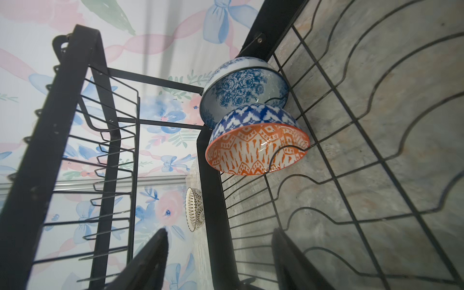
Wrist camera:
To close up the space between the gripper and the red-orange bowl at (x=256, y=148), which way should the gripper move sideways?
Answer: right
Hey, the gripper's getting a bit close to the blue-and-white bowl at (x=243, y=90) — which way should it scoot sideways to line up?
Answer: right
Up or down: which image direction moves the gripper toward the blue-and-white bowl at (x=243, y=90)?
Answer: up
